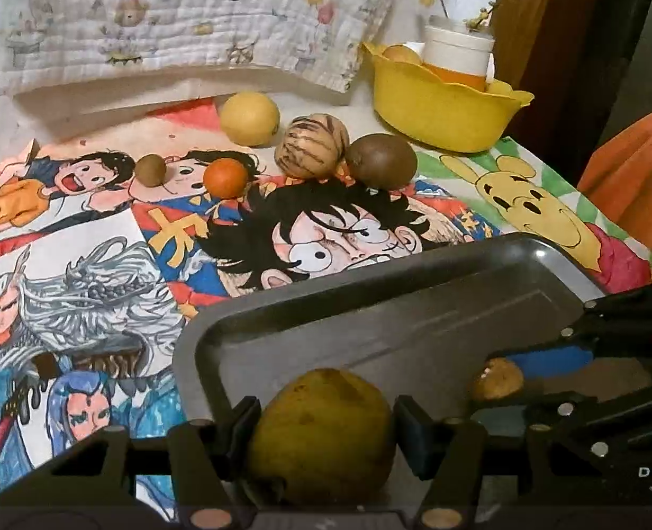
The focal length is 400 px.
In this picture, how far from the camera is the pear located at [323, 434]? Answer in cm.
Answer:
I'd estimate 10.9 cm.
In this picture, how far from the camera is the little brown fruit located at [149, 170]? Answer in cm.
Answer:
I'd estimate 28.7 cm.
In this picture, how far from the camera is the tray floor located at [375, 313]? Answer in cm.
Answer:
I'd estimate 22.7 cm.
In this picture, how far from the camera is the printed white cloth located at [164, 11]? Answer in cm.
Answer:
I'd estimate 28.3 cm.
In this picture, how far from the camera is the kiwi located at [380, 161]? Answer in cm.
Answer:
I'd estimate 32.4 cm.
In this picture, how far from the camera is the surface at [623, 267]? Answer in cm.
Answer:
I'd estimate 34.9 cm.
